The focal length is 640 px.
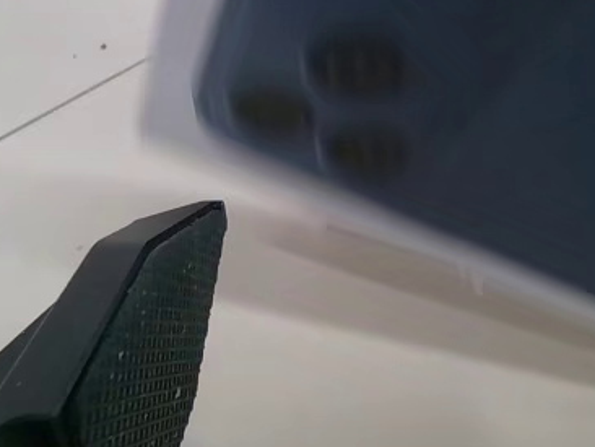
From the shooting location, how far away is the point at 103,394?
2.61 inches

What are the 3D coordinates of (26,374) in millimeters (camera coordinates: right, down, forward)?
(-25, 14, 65)

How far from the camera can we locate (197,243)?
94 mm

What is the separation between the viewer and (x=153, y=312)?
0.078m

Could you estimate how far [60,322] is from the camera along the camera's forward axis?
7.0 cm

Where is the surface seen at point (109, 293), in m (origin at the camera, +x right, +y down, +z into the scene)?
(-0.020, 0.007, 0.072)

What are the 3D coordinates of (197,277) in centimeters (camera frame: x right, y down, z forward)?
(-1.4, 0.7, 9.4)

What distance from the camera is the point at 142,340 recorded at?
0.245ft

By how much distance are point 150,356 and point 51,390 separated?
0.050ft

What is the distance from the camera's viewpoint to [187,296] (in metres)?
0.090

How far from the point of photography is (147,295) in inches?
3.00

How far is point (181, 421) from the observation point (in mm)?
88

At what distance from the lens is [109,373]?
6.8 centimetres
